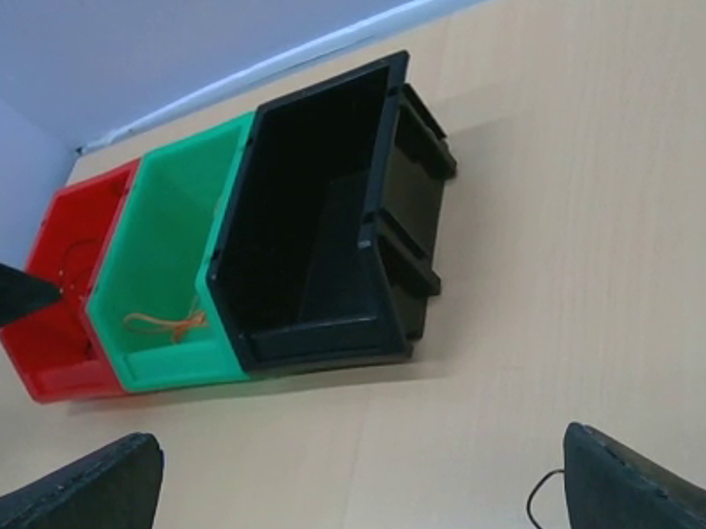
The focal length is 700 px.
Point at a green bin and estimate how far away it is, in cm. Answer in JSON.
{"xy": [151, 308], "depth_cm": 52.0}
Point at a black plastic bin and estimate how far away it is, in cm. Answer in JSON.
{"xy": [322, 280], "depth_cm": 47.7}
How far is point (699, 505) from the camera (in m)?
0.10
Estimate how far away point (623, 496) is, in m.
0.11
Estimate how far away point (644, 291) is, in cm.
35.0
